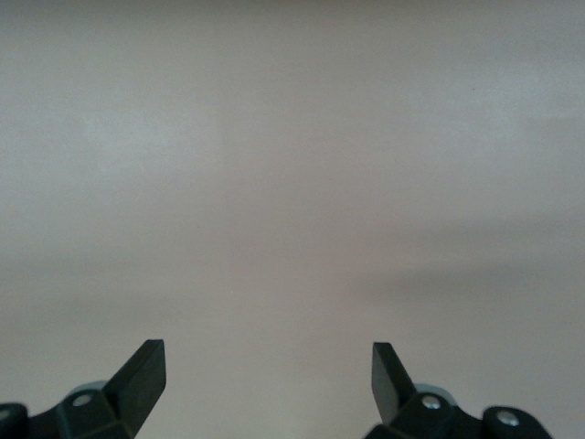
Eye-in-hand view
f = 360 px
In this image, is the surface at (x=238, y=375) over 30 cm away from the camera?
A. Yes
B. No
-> A
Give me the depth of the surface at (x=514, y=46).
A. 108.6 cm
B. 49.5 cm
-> B
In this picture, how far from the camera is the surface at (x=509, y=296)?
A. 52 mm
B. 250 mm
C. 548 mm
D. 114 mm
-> C
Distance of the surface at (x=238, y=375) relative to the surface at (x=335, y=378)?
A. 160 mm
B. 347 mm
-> A
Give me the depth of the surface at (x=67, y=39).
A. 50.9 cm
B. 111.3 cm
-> A
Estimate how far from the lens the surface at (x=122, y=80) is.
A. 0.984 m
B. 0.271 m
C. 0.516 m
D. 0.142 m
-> C
